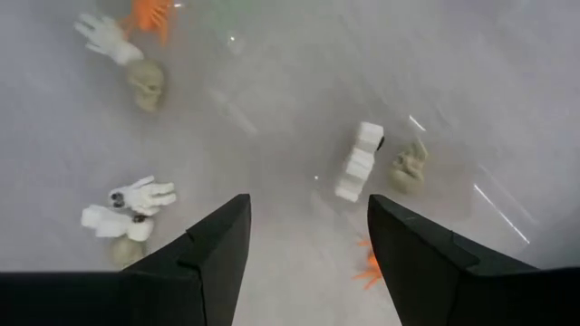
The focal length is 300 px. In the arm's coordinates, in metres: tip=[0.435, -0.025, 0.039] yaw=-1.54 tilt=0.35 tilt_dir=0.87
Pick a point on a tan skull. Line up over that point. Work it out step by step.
Tan skull: pixel (410, 167)
Where the gripper would land: (328, 190)
Gap right in the picture ≈ 0.035 m
Gap up in the picture ≈ 0.013 m
Picture right, in the arm's axes = (cos(yaw), sin(yaw)) = (cos(-1.54), sin(-1.54)) = (0.031, -1.000)
Picture up, in the arm's axes = (-sin(yaw), cos(yaw)) = (1.000, 0.031)
Move = gap right × picture right + gap up × picture up = 0.035 × (0.031, -1.000) + 0.013 × (1.000, 0.031) = (0.014, -0.035) m
New position = tip + move = (0.435, -0.025) + (0.014, -0.035) = (0.449, -0.060) m
Distance to move = √(0.014² + (-0.035)²) = 0.038 m
Lined up already (within 0.02 m)? 0.038 ≥ 0.02, so no
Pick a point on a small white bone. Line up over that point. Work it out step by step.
Small white bone: pixel (360, 163)
Where the gripper would land: (328, 190)
Gap right in the picture ≈ 0.014 m
Gap up in the picture ≈ 0.014 m
Picture right, in the arm's axes = (cos(yaw), sin(yaw)) = (cos(-1.54), sin(-1.54)) = (0.031, -1.000)
Picture up, in the arm's axes = (-sin(yaw), cos(yaw)) = (1.000, 0.031)
Move = gap right × picture right + gap up × picture up = 0.014 × (0.031, -1.000) + 0.014 × (1.000, 0.031) = (0.014, -0.014) m
New position = tip + move = (0.435, -0.025) + (0.014, -0.014) = (0.449, -0.039) m
Distance to move = √(0.014² + (-0.014)²) = 0.01980 m
Lined up already (within 0.02 m)? 0.01980 < 0.02, so yes
